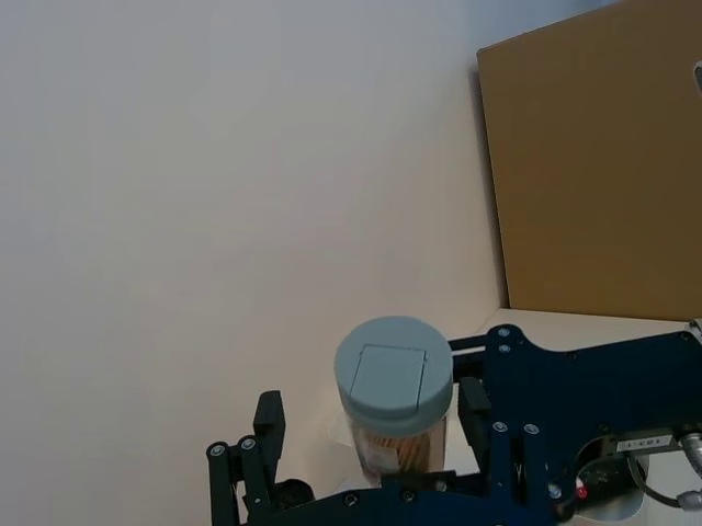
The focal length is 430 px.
Input: what depth is the spot at (524, 56) at
(Unit: inches)
Output: 30.3 inches
Input: How far apart are the spot at (585, 377) and the spot at (261, 436) in real space, point to point (inches)?
Output: 5.7 inches
Input: Is the separation between the spot at (261, 436) and the camera under 3.1 inches? True or false?
Output: false
Input: hey which is further back, the spot at (196, 436) or the spot at (585, 377)
Output: the spot at (196, 436)
